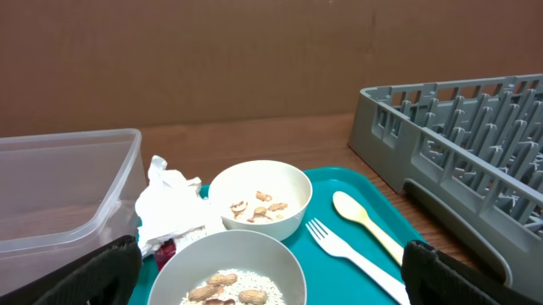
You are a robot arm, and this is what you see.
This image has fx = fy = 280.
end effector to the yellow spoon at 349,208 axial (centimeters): 21
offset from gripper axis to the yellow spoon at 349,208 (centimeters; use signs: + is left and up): -10, -14
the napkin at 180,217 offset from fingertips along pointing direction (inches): 6
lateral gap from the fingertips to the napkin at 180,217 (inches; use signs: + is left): 4
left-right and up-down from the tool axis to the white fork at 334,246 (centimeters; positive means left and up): -7, -15
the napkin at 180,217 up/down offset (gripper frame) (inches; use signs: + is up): -4
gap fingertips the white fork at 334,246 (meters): 0.22
